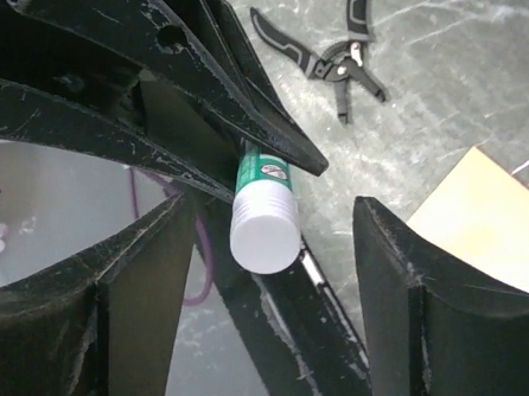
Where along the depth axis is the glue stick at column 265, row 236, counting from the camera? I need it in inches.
5.6
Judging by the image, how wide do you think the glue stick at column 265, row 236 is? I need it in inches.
0.7
